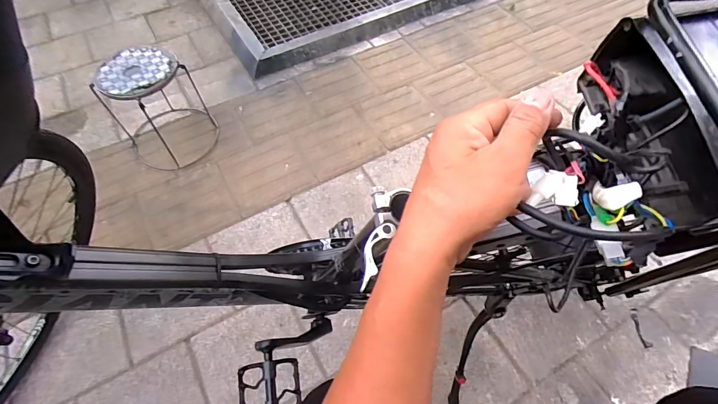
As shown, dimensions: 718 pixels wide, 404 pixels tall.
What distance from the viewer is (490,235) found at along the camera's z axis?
1.182 feet

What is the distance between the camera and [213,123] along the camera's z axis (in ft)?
4.490

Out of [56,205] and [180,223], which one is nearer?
[56,205]

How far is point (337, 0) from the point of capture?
1.907m

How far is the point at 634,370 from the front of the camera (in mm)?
890

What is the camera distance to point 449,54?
1.550m

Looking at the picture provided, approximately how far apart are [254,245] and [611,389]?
3.053 ft

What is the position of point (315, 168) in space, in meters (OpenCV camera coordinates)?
(-0.138, -0.107, 1.243)

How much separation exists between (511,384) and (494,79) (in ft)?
3.435

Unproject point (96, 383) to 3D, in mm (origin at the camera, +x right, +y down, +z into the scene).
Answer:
(-606, 420, 902)

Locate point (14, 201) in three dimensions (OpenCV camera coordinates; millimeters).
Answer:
(-625, -2, 708)

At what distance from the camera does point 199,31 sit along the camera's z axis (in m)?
1.693

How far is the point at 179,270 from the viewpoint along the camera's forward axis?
414 mm

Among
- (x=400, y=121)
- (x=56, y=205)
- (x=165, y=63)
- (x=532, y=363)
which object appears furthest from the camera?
(x=400, y=121)

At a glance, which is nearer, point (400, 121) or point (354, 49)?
point (400, 121)

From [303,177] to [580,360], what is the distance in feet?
2.889

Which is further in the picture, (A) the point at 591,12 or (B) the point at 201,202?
(A) the point at 591,12

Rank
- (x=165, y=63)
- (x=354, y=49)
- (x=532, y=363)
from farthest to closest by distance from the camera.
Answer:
(x=354, y=49), (x=165, y=63), (x=532, y=363)

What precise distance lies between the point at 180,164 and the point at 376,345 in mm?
1181

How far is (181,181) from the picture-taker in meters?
1.224

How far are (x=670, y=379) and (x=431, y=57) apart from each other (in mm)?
1252

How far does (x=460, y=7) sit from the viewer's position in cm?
172.5

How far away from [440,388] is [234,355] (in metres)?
0.481
